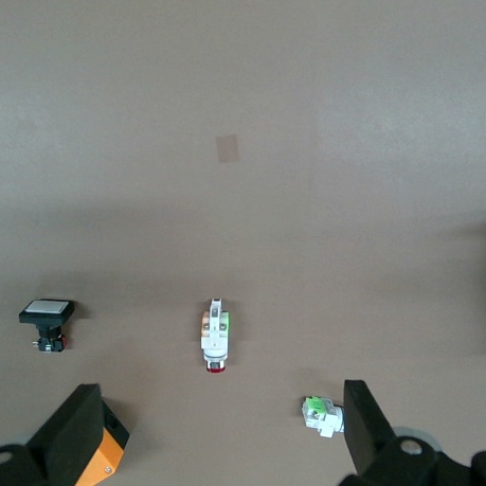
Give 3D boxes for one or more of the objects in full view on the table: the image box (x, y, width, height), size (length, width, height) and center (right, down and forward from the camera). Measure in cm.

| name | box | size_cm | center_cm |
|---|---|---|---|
| black electronic device | [19, 299, 55, 54] | [6.3, 4.8, 3.4] | [-22.7, 10.0, 48.5] |

